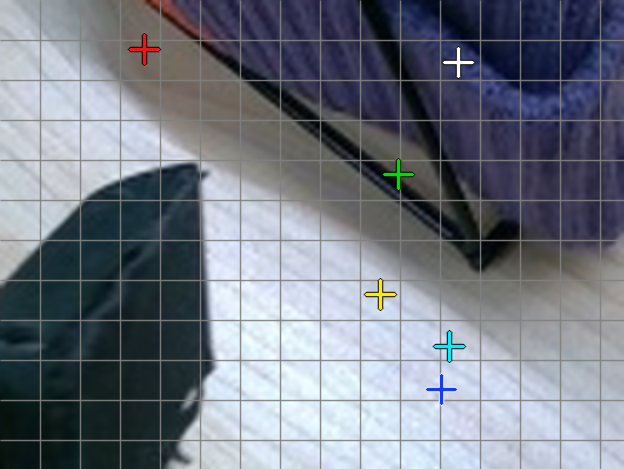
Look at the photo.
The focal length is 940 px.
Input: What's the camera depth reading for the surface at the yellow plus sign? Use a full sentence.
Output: The camera is separated from the surface at the yellow plus sign by 19.9 cm.
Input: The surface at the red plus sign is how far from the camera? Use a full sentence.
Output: The camera is separated from the surface at the red plus sign by 23.2 cm.
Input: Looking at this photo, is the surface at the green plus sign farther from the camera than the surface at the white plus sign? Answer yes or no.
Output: yes
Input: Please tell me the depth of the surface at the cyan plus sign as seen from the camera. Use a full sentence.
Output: Looking through the camera, the surface at the cyan plus sign is about 19.3 cm away.
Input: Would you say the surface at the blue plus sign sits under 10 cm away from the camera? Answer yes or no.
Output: no
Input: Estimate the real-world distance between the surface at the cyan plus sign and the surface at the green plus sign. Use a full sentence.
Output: Between the surface at the cyan plus sign and the surface at the green plus sign, the distance is 4.1 cm.
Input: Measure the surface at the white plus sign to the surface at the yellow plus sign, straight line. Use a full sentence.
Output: The distance of the surface at the white plus sign from the surface at the yellow plus sign is about 6.7 cm.
